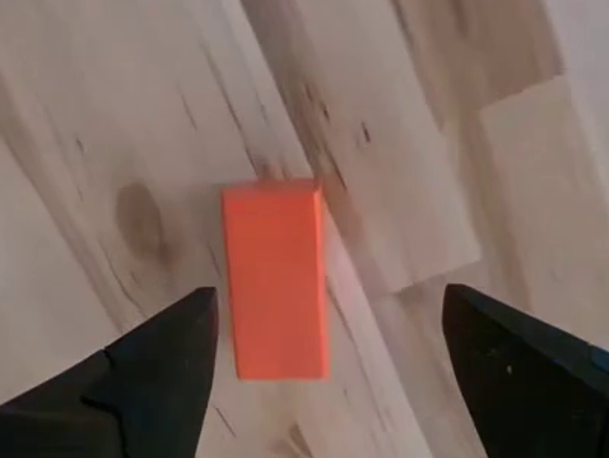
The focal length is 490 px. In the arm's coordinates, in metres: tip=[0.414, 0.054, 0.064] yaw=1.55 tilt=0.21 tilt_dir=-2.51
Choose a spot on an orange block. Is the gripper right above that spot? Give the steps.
Orange block: at (271, 210)
Where the gripper would land: (345, 237)
Gap right in the picture ≈ -0.021 m
Gap up in the picture ≈ 0.015 m
Picture right, in the arm's axes = (cos(yaw), sin(yaw)) = (cos(1.55), sin(1.55)) = (0.021, 1.000)
Picture up, in the arm's axes = (-sin(yaw), cos(yaw)) = (-1.000, 0.021)
Move = gap right × picture right + gap up × picture up = -0.021 × (0.021, 1.000) + 0.015 × (-1.000, 0.021) = (-0.015, -0.021) m
Goal = tip + move = (0.414, 0.054) + (-0.015, -0.021) = (0.399, 0.033) m
Distance to move = √((-0.015)² + (-0.021)²) = 0.026 m
Lined up (within 0.02 m)? 0.026 ≥ 0.02, so no
